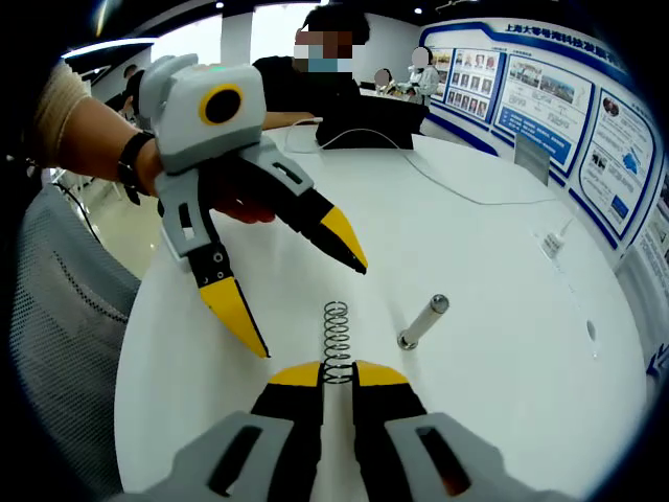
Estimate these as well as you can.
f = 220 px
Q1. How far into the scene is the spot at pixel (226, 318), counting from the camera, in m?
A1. 0.097 m

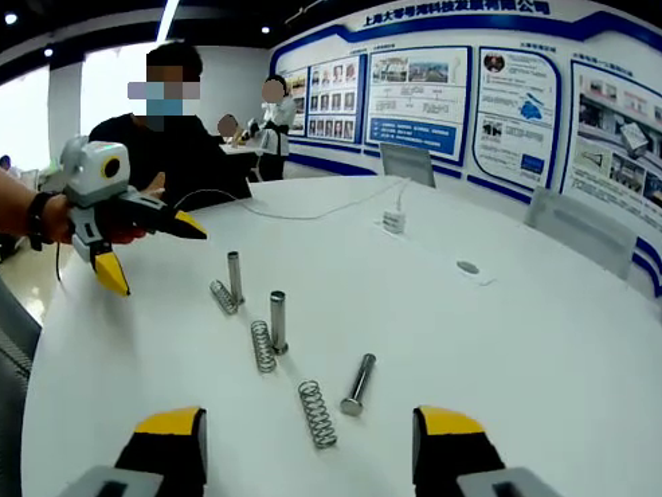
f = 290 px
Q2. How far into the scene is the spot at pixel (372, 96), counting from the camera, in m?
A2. 2.643 m

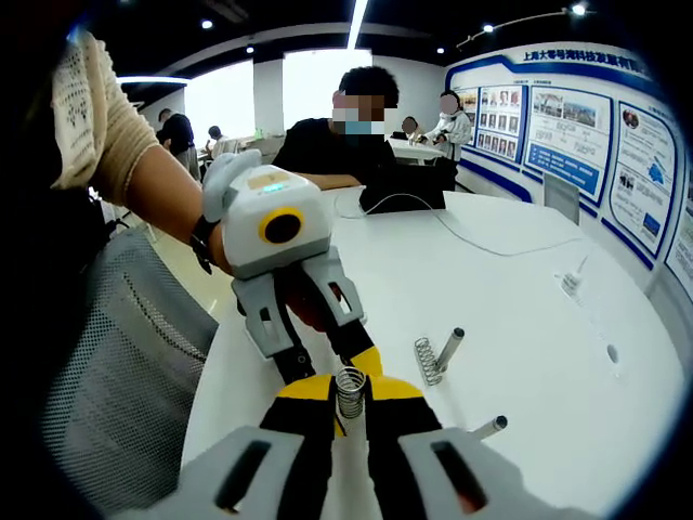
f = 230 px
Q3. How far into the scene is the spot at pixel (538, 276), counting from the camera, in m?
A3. 0.327 m

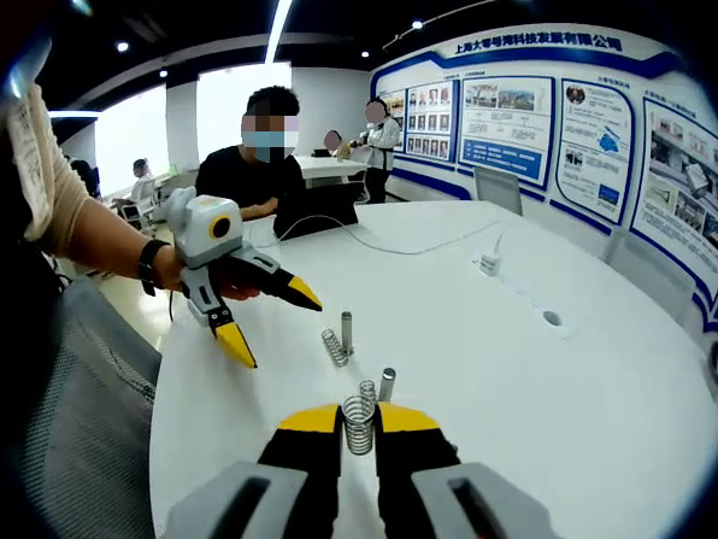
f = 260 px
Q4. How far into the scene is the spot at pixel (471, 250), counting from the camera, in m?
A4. 0.565 m

